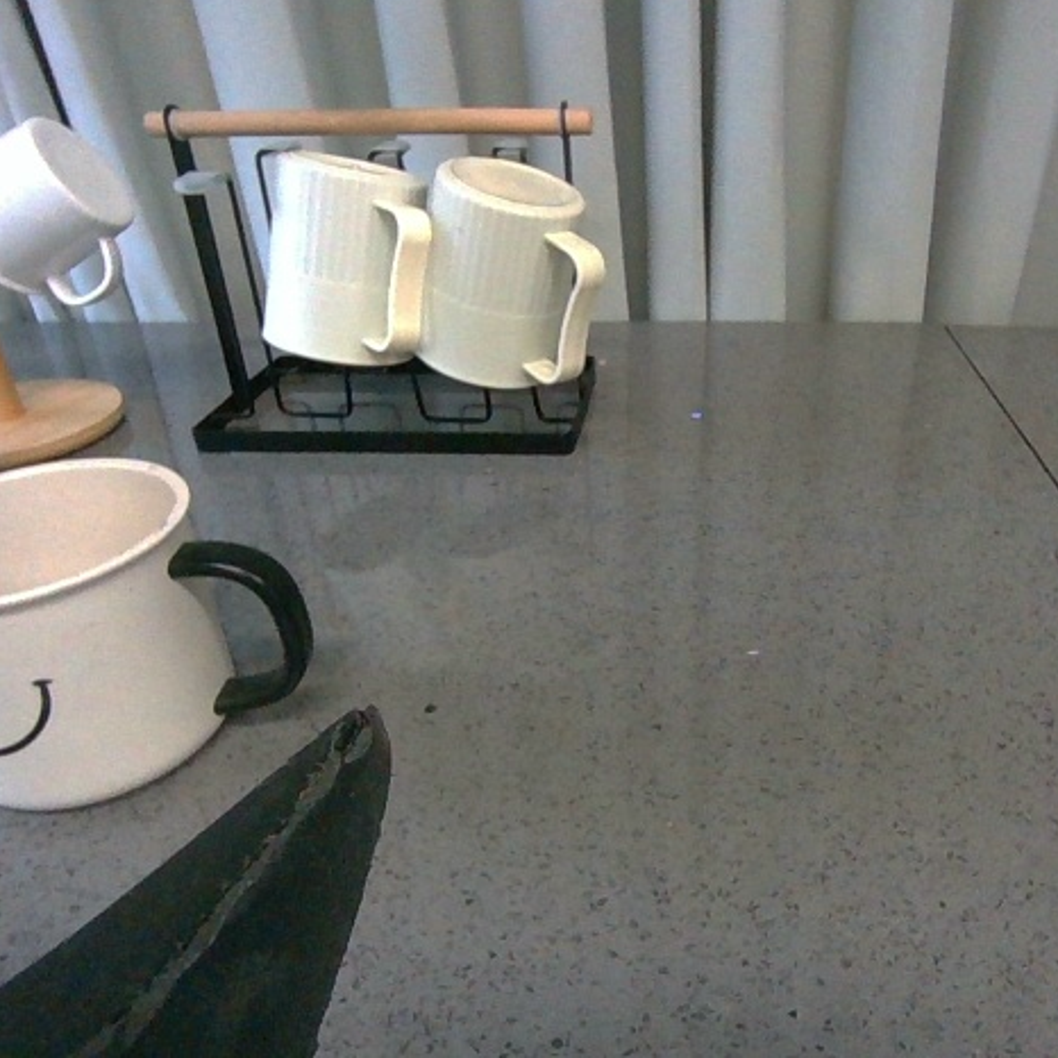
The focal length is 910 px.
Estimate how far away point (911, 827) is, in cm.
28.0
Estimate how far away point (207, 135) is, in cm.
48.7
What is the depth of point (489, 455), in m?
0.51
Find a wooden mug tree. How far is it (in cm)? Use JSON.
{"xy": [3, 423], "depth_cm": 53.5}
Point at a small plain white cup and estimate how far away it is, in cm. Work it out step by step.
Location: (350, 228)
Opposite edges: (339, 363), (354, 159)
Span in the image = √((354 − 339)² + (363 − 159)²) = 205 px
True span ≈ 10.0 cm
Distance from the camera = focal length × true span / span in the image = 910 × 10.0 / 205 = 44.4 cm
